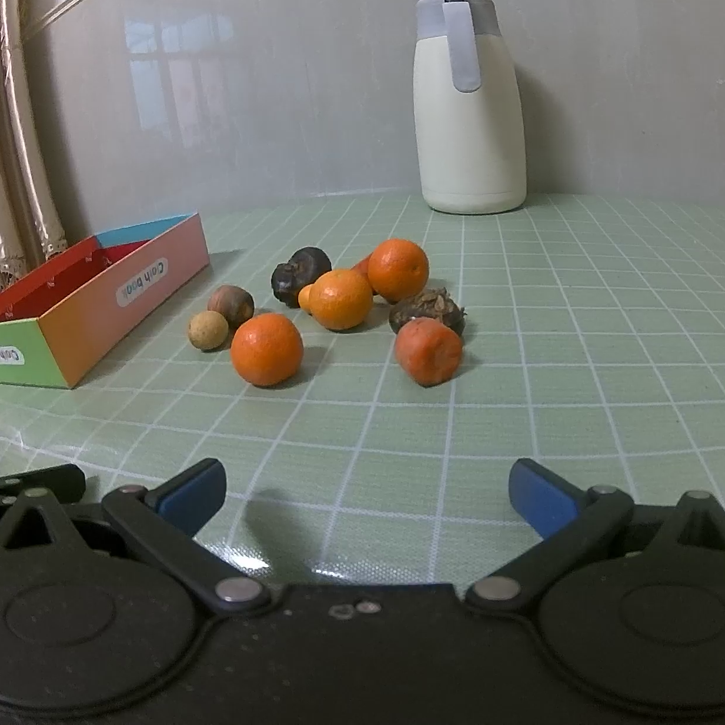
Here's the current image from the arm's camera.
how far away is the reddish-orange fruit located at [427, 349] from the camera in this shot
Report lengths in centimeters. Approximately 20.6 cm
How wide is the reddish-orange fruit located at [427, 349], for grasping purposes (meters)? Approximately 0.035 m
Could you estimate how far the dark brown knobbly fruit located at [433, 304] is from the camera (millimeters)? Approximately 243 mm
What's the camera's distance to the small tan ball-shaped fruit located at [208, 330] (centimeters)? Approximately 27.2 cm
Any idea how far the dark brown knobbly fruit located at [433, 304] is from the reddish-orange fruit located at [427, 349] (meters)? Approximately 0.046 m
